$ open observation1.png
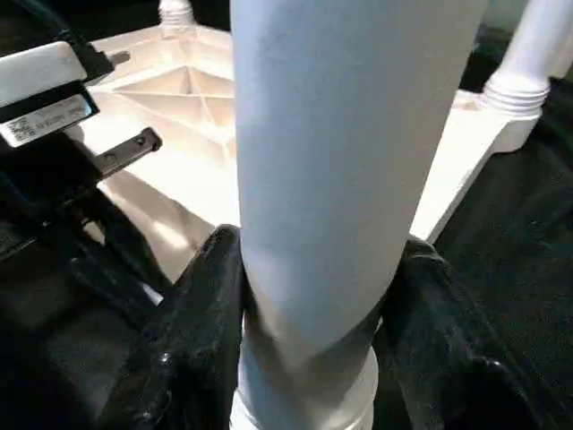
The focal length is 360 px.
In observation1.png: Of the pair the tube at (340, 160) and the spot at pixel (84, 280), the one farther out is the spot at pixel (84, 280).
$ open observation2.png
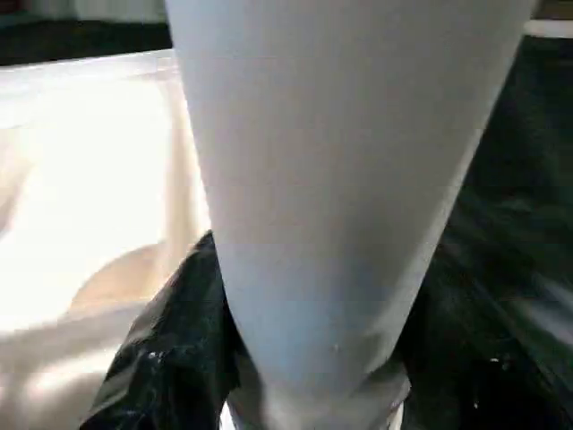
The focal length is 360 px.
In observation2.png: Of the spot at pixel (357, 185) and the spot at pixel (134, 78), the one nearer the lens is the spot at pixel (357, 185).
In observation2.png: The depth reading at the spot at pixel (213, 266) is 0.075 metres.
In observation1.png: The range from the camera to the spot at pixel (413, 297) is 0.066 metres.
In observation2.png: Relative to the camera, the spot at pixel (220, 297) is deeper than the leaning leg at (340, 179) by 0.023 metres.
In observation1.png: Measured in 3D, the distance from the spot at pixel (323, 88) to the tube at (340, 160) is 0.011 metres.
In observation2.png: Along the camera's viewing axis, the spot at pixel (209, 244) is 0.082 metres out.
